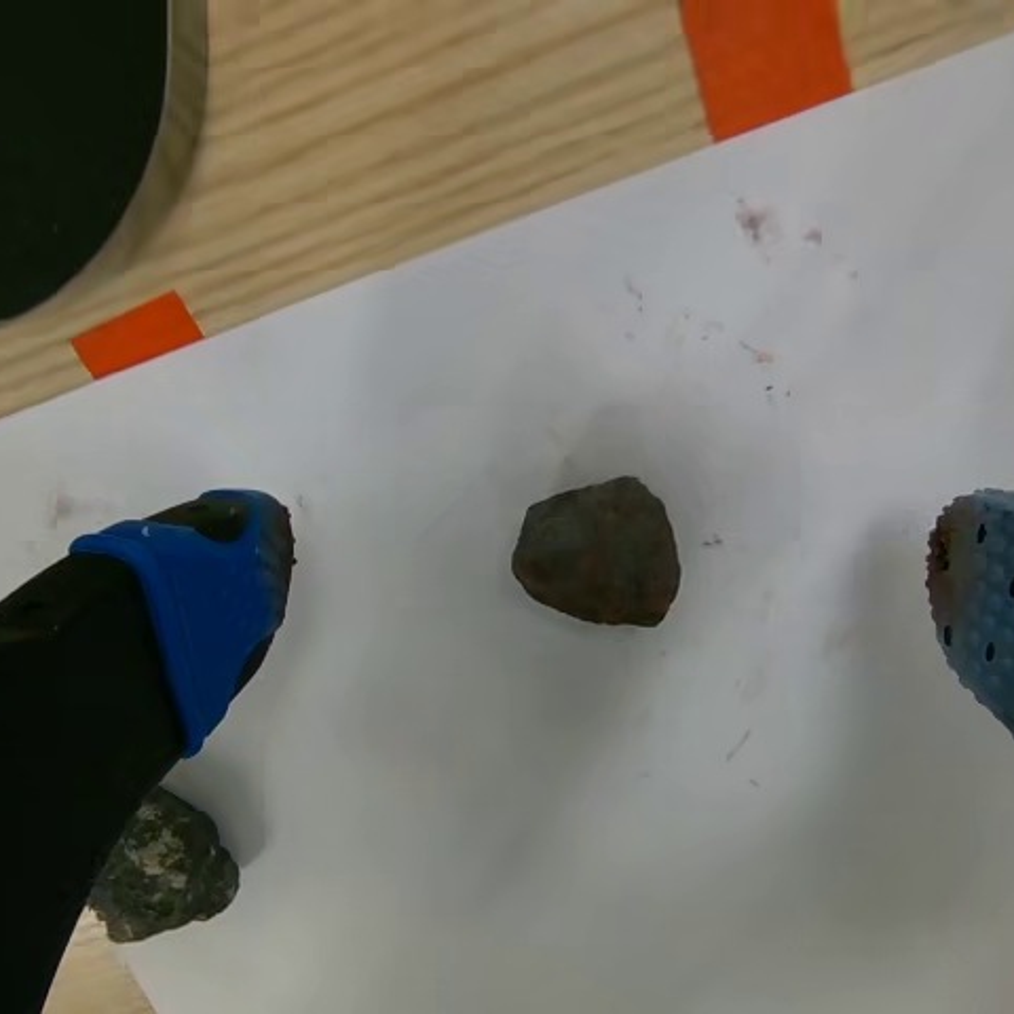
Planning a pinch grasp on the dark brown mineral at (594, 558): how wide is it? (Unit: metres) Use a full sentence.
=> From the image, the width of the dark brown mineral at (594, 558) is estimated at 0.024 metres.
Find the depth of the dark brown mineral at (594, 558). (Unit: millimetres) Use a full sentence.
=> The estimated depth of the dark brown mineral at (594, 558) from the camera is 117 millimetres.
